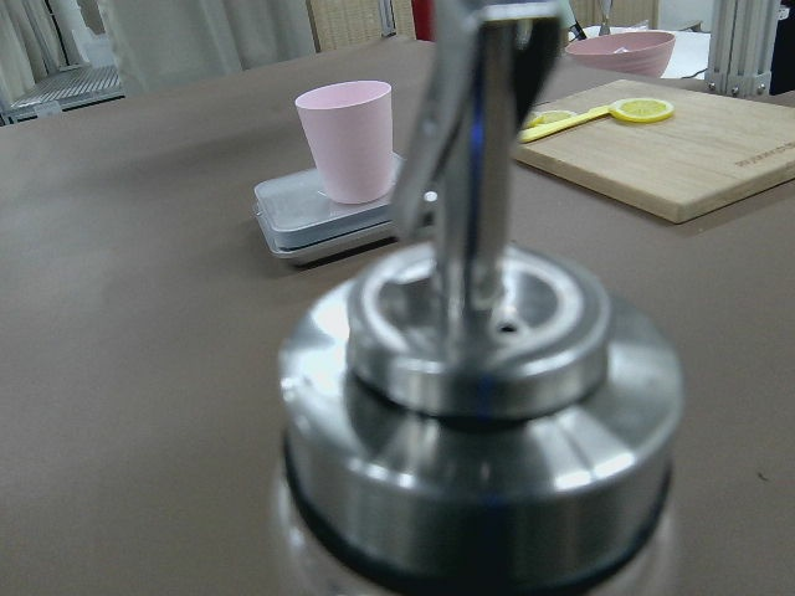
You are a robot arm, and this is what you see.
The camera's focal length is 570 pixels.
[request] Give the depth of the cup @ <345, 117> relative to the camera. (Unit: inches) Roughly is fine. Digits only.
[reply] 17
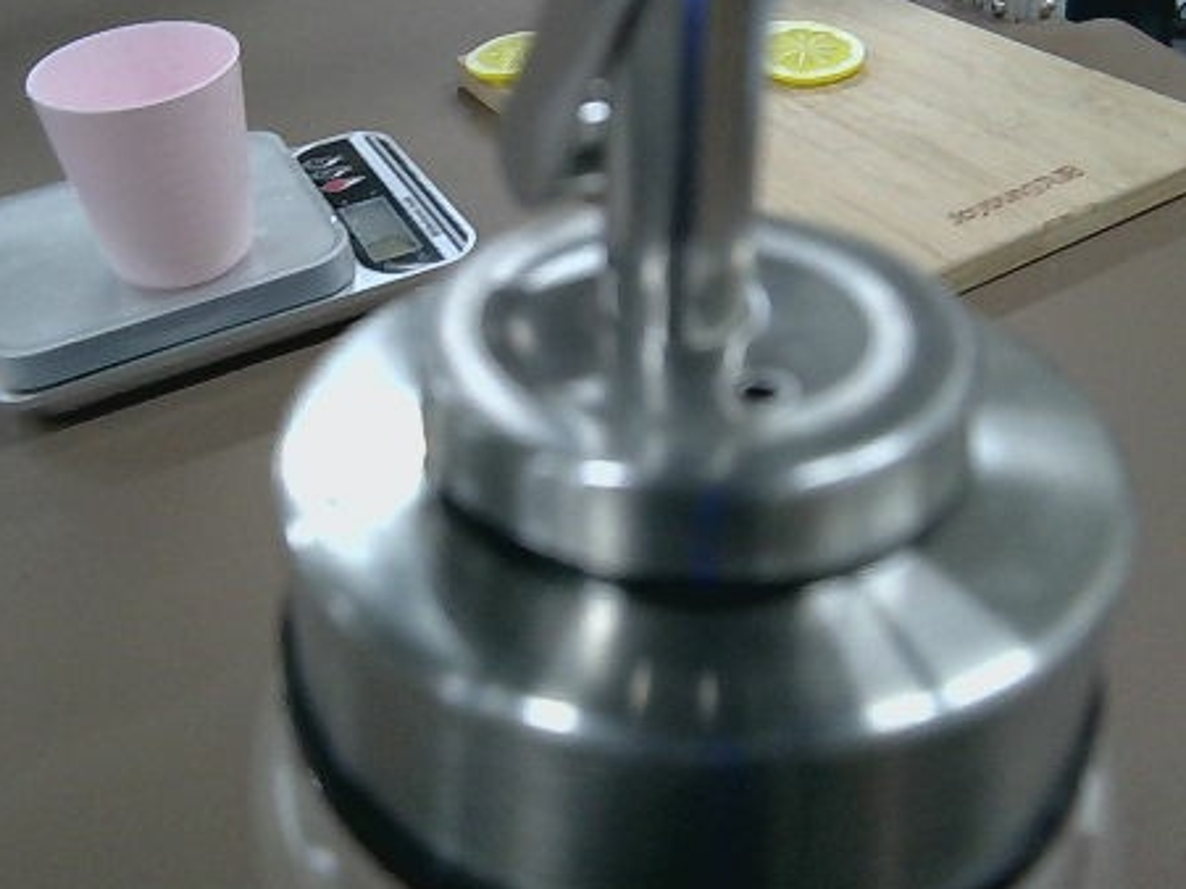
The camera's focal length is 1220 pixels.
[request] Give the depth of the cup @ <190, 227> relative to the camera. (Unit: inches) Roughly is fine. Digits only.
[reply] 18
